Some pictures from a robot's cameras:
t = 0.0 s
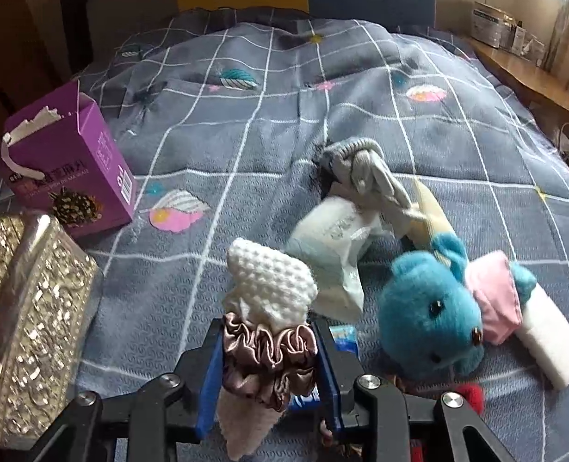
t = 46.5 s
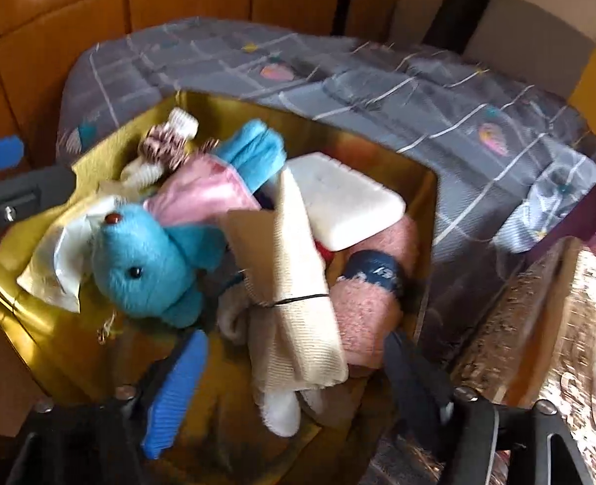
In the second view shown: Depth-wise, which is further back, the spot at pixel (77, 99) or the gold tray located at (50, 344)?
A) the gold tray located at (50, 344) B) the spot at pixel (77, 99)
B)
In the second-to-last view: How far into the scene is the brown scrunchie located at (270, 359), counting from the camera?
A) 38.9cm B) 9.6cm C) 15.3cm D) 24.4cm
B)
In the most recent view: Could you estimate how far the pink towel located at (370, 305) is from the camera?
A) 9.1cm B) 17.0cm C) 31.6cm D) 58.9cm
B)
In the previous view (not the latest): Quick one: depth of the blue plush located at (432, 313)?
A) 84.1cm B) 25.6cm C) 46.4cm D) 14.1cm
D)
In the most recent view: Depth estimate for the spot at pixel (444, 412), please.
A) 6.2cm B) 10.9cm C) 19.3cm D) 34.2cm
A)
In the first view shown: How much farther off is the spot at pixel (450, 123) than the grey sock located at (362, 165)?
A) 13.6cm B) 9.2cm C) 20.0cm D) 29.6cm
B)
